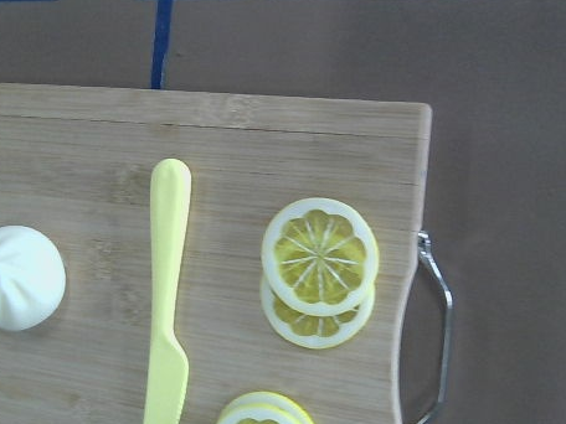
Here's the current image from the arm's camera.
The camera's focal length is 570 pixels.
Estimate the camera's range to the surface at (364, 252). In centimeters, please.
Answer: About 28.0cm.
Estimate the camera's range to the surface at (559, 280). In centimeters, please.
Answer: About 27.7cm.
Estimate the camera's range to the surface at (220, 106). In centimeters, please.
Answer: About 31.0cm.
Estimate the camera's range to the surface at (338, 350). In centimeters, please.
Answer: About 28.8cm.
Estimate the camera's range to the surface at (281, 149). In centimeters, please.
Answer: About 29.9cm.
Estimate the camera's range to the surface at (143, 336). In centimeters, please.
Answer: About 31.6cm.
